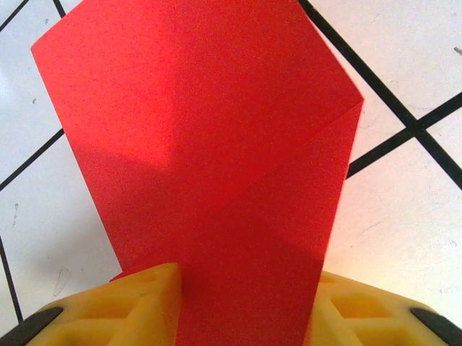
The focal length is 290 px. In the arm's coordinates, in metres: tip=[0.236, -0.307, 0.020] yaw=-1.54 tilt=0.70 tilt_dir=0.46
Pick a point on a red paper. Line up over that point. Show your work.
Red paper: pixel (209, 113)
Where the gripper would land: (234, 278)
Error right in the picture ≈ -0.008 m
Error up in the picture ≈ 0.057 m
Picture right, in the arm's axes = (cos(yaw), sin(yaw)) = (cos(-1.54), sin(-1.54)) = (0.031, -1.000)
Picture up, in the arm's axes = (-sin(yaw), cos(yaw)) = (1.000, 0.031)
Move = error right × picture right + error up × picture up = -0.008 × (0.031, -1.000) + 0.057 × (1.000, 0.031) = (0.057, 0.010) m
New position = tip + move = (0.236, -0.307) + (0.057, 0.010) = (0.293, -0.297) m
Distance to move = √(0.057² + 0.010²) = 0.058 m
Already lined up (within 0.02 m)? 0.058 ≥ 0.02, so no
